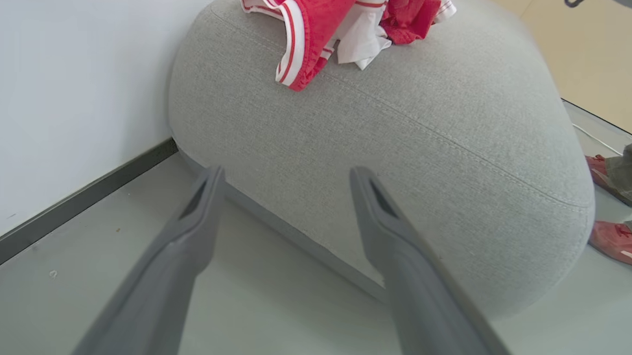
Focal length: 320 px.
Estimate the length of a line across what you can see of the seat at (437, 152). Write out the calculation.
Actual size ≈ 49.7 cm
Edge pixels: (213, 1), (582, 250)
Size in pixels = sqrt((582 - 213)^2 + (250 - 1)^2) = 445 px
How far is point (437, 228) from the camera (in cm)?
32.9
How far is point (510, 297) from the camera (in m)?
0.332
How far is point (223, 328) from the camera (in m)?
0.408
